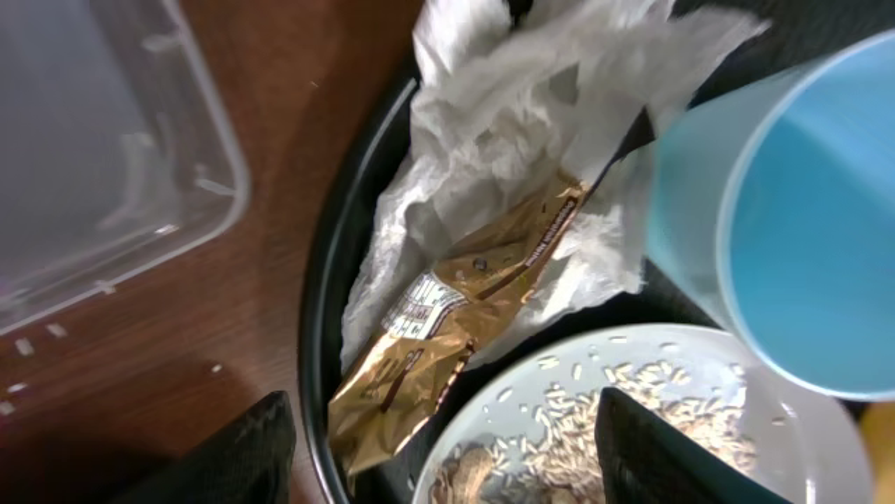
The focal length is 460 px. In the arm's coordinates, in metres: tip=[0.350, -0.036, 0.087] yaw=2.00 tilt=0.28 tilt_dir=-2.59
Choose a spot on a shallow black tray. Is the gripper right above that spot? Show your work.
Shallow black tray: pixel (818, 27)
Spot straight below the gripper: (452, 316)
Error right in the image ≈ 0.132 m
Error up in the image ≈ 0.103 m
Image right, in the arm's axes = (cos(yaw), sin(yaw)) = (cos(2.00), sin(2.00)) = (-0.416, 0.909)
Image up, in the arm's axes = (-sin(yaw), cos(yaw)) = (-0.909, -0.416)
Move = error right × image right + error up × image up = 0.132 × (-0.416, 0.909) + 0.103 × (-0.909, -0.416) = (-0.149, 0.077) m
New position = tip + move = (0.350, -0.036) + (-0.149, 0.077) = (0.201, 0.041) m
Length of the move = √((-0.149)² + 0.077²) = 0.168 m
Lined up (within 0.02 m)? 0.168 ≥ 0.02, so no
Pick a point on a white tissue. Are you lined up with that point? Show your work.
White tissue: pixel (536, 93)
Spot straight below the gripper: (452, 316)
Error right in the image ≈ 0.026 m
Error up in the image ≈ 0.074 m
Image right, in the arm's axes = (cos(yaw), sin(yaw)) = (cos(2.00), sin(2.00)) = (-0.416, 0.909)
Image up, in the arm's axes = (-sin(yaw), cos(yaw)) = (-0.909, -0.416)
Move = error right × image right + error up × image up = 0.026 × (-0.416, 0.909) + 0.074 × (-0.909, -0.416) = (-0.078, -0.007) m
New position = tip + move = (0.350, -0.036) + (-0.078, -0.007) = (0.272, -0.043) m
Length of the move = √((-0.078)² + (-0.007)²) = 0.078 m
Lined up (within 0.02 m)? 0.078 ≥ 0.02, so no
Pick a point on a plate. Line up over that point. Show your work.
Plate: pixel (813, 466)
Spot straight below the gripper: (452, 316)
Error right in the image ≈ 0.154 m
Error up in the image ≈ -0.074 m
Image right, in the arm's axes = (cos(yaw), sin(yaw)) = (cos(2.00), sin(2.00)) = (-0.416, 0.909)
Image up, in the arm's axes = (-sin(yaw), cos(yaw)) = (-0.909, -0.416)
Move = error right × image right + error up × image up = 0.154 × (-0.416, 0.909) + (-0.074) × (-0.909, -0.416) = (0.003, 0.171) m
New position = tip + move = (0.350, -0.036) + (0.003, 0.171) = (0.353, 0.135) m
Length of the move = √(0.003² + 0.171²) = 0.171 m
Lined up already (within 0.02 m)? 0.171 ≥ 0.02, so no
